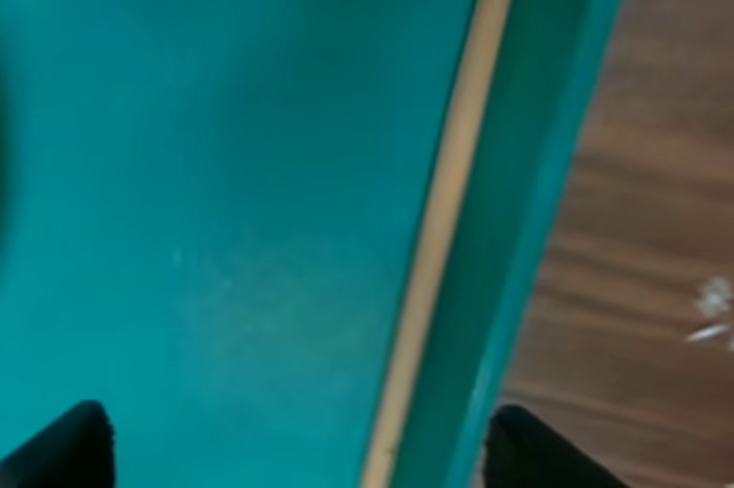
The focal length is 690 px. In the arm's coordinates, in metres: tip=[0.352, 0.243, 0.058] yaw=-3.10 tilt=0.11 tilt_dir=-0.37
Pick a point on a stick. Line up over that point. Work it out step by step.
Stick: pixel (444, 211)
Where the gripper would land: (327, 241)
Gap right in the picture ≈ 0.025 m
Gap up in the picture ≈ 0.009 m
Picture right, in the arm's axes = (cos(yaw), sin(yaw)) = (cos(-3.10), sin(-3.10)) = (-0.999, -0.042)
Picture up, in the arm's axes = (-sin(yaw), cos(yaw)) = (0.042, -0.999)
Move = gap right × picture right + gap up × picture up = 0.025 × (-0.999, -0.042) + 0.009 × (0.042, -0.999) = (-0.025, -0.010) m
Target = tip + move = (0.352, 0.243) + (-0.025, -0.010) = (0.327, 0.233) m
Length of the move = √((-0.025)² + (-0.010)²) = 0.027 m
Lined up before moving (within 0.02 m)? 0.027 ≥ 0.02, so no
